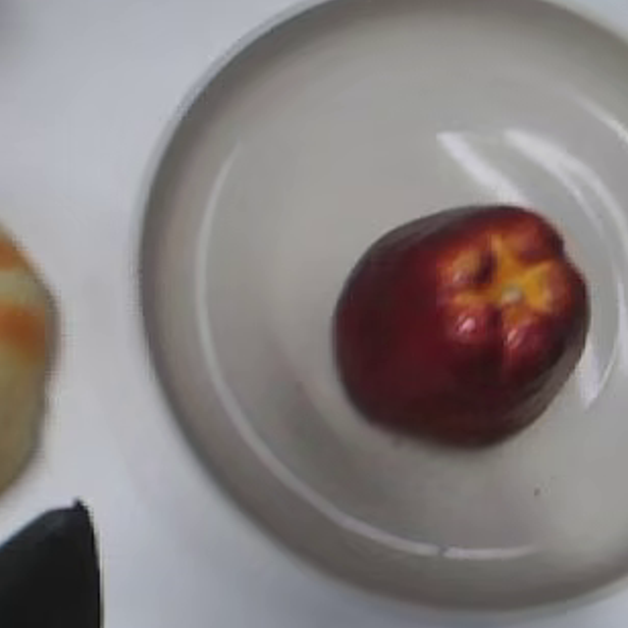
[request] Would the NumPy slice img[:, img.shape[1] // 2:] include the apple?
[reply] Yes.
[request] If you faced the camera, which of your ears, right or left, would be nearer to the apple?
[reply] Left.
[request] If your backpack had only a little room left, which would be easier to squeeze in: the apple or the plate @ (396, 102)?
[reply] The apple.
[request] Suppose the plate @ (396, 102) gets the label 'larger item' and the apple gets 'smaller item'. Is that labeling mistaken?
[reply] No.
